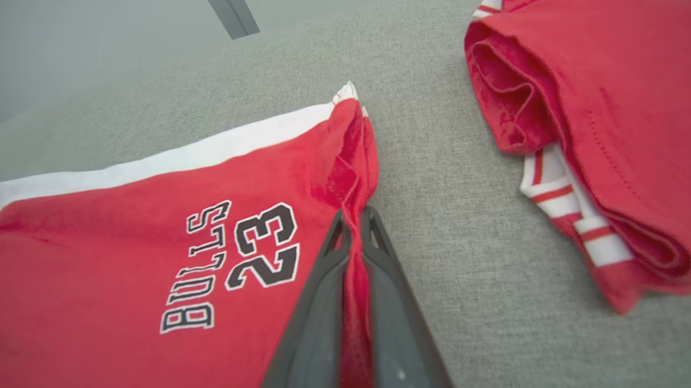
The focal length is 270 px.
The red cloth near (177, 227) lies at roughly 12.7 cm from the camera.
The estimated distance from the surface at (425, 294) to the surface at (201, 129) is 19.5 cm.
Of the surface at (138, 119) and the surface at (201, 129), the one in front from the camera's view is the surface at (201, 129).
